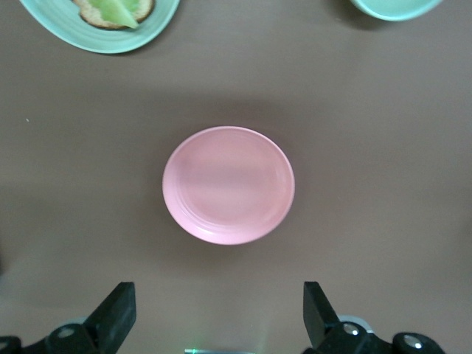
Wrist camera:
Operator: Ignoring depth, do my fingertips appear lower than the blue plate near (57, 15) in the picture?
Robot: Yep.
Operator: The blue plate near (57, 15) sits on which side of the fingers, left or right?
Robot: The blue plate near (57, 15)? left.
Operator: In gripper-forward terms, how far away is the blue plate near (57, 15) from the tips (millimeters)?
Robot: 198 millimeters more.
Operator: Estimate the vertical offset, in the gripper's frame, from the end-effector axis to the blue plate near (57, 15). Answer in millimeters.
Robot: Move the gripper 244 millimeters up.
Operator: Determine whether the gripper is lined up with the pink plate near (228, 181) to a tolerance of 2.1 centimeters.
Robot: nope
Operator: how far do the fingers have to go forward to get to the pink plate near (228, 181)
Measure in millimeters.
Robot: 292 millimeters.
